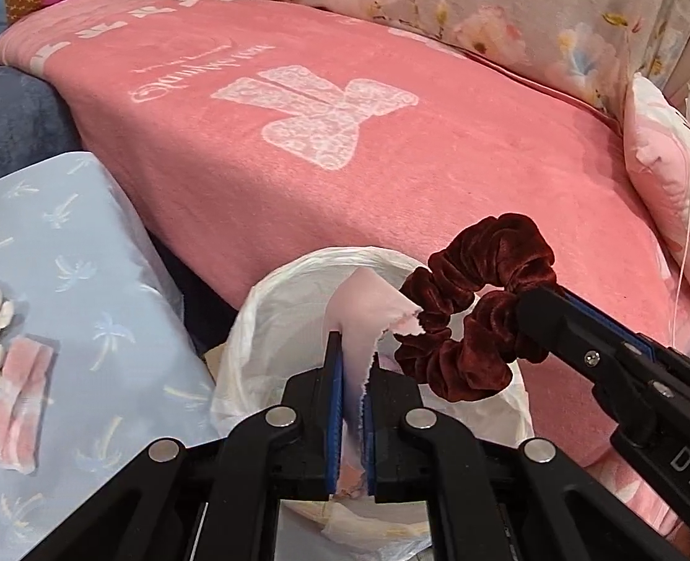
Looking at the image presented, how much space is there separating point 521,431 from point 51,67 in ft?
2.85

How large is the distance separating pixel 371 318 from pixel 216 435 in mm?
181

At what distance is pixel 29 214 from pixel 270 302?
0.29 meters

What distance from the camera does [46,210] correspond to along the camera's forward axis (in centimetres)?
31.4

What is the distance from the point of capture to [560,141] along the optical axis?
0.54 metres

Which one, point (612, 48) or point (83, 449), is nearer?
point (83, 449)

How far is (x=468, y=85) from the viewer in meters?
0.61

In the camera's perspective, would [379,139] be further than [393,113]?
No

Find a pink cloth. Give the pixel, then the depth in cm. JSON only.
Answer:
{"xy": [365, 299], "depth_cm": 12.4}

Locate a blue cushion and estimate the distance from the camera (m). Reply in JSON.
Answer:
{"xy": [89, 398], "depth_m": 0.224}

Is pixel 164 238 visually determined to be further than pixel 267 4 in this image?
No

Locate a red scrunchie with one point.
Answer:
[471, 306]

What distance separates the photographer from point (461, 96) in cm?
57.4

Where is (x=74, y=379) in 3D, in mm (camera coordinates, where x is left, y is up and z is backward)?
(205, -80, -230)

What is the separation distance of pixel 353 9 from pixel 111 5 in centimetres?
64.8

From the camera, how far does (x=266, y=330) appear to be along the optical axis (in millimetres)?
336

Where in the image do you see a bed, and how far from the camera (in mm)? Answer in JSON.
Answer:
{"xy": [409, 163], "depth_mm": 417}

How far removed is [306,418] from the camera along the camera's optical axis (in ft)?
0.28

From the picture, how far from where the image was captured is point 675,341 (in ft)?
1.26

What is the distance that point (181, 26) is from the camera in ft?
1.92

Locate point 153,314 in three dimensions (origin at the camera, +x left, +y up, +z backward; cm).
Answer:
(15.6, -3.1, -28.4)
